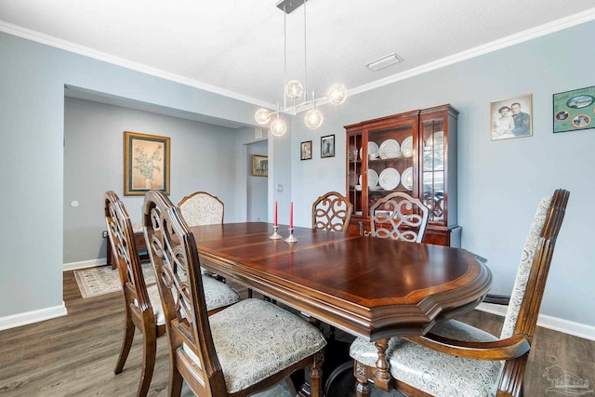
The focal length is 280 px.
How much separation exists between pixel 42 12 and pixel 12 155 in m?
1.16

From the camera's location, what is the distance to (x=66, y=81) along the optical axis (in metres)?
2.54

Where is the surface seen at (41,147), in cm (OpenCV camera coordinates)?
(-224, -45, 241)

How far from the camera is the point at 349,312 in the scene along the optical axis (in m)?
0.74

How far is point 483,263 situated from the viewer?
1.27 metres

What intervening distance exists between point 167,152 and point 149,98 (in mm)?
1859

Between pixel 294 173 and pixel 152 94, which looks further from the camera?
pixel 294 173

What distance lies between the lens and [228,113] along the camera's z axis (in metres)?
3.71

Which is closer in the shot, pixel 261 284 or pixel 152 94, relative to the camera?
pixel 261 284

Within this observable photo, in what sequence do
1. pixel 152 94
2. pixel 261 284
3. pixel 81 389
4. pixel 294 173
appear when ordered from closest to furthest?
1. pixel 261 284
2. pixel 81 389
3. pixel 152 94
4. pixel 294 173

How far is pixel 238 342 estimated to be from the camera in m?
1.04

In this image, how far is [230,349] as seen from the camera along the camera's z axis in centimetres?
100

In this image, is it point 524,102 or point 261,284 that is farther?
point 524,102

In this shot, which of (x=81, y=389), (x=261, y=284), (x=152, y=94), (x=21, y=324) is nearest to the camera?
(x=261, y=284)

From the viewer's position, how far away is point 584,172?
2.16 meters

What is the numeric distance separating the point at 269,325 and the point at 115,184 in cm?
423

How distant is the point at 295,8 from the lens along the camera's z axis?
6.71 feet

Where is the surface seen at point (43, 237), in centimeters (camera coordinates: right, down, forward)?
(-224, 34, 243)

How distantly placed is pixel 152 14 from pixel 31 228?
81.0 inches

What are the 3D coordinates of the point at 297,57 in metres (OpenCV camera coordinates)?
(0.00, -1.42, 2.77)

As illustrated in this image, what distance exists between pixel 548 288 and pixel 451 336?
6.24 feet

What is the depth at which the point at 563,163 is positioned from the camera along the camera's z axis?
2236 millimetres

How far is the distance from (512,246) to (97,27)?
406 cm
